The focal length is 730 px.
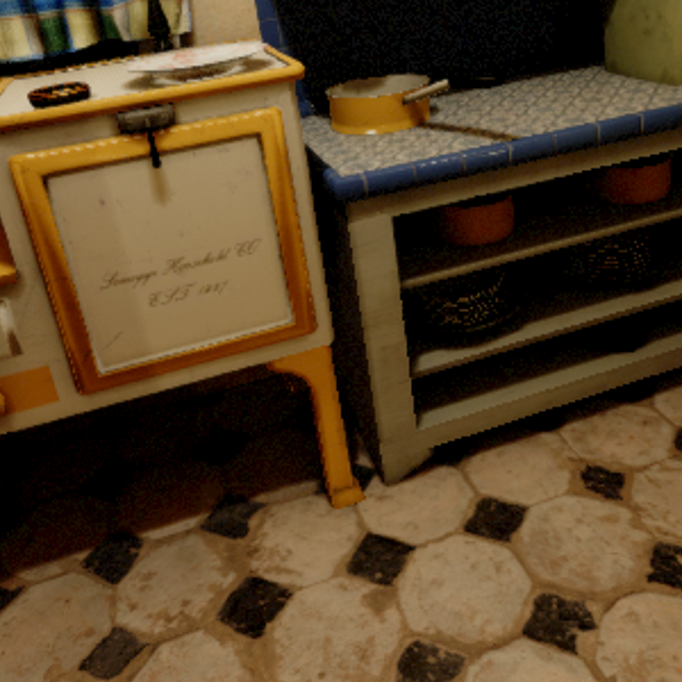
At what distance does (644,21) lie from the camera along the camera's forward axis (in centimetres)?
178

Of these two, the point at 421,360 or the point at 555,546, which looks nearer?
the point at 555,546

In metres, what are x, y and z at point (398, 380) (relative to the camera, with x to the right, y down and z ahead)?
(0.14, 0.08, 1.76)

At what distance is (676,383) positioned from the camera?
2.06 meters

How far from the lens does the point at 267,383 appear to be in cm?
237

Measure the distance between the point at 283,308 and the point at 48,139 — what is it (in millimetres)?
572

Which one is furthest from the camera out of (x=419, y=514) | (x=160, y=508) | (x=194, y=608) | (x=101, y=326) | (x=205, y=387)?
(x=205, y=387)

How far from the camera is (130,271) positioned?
4.73 feet

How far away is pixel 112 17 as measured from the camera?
167 centimetres

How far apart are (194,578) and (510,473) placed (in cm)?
77

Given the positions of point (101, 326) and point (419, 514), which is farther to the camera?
point (419, 514)

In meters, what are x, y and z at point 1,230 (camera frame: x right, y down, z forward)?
(-0.74, -0.25, 1.59)

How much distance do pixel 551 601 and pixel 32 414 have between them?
1.10m

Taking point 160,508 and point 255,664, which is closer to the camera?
point 255,664

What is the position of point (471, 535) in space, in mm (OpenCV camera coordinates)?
(295, 413, 1726)

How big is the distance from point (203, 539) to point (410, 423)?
55cm

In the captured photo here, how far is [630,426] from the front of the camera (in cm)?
195

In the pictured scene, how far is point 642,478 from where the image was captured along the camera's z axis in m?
1.79

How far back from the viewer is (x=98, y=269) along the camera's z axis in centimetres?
142

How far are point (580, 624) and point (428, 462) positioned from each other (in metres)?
0.55

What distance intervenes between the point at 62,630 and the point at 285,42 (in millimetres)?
1488

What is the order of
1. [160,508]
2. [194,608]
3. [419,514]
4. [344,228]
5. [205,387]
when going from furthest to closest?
1. [205,387]
2. [160,508]
3. [419,514]
4. [194,608]
5. [344,228]

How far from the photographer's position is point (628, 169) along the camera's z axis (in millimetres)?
1830
